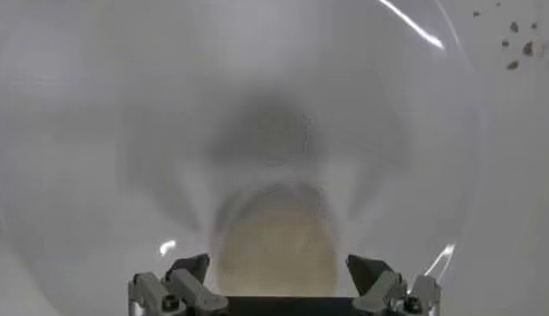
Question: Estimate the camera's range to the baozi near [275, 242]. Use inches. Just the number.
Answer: 10.2

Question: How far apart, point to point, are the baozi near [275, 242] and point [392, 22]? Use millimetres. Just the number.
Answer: 175

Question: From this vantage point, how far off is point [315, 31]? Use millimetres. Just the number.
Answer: 267

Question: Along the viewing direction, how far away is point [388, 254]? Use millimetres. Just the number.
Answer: 272

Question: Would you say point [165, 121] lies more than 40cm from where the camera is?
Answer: No

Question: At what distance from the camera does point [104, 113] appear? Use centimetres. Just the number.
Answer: 24.2

